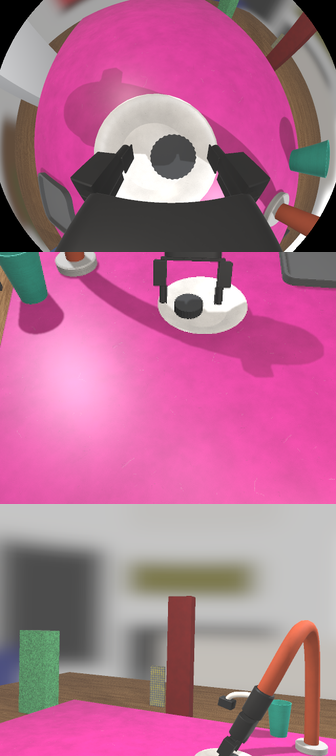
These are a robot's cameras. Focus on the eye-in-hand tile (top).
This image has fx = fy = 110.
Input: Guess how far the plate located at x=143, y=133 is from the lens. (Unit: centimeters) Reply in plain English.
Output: From where the picture was taken, the plate located at x=143, y=133 is about 15.1 cm away.
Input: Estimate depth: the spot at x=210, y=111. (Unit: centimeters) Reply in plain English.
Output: The spot at x=210, y=111 lies at roughly 16.2 cm from the camera.
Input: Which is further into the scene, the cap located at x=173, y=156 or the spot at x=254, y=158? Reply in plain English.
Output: Between the spot at x=254, y=158 and the cap located at x=173, y=156, the one that lies farther from the camera is the spot at x=254, y=158.
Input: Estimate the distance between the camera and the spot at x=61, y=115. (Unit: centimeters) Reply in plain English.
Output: The spot at x=61, y=115 has a depth from the camera of 16.1 cm.
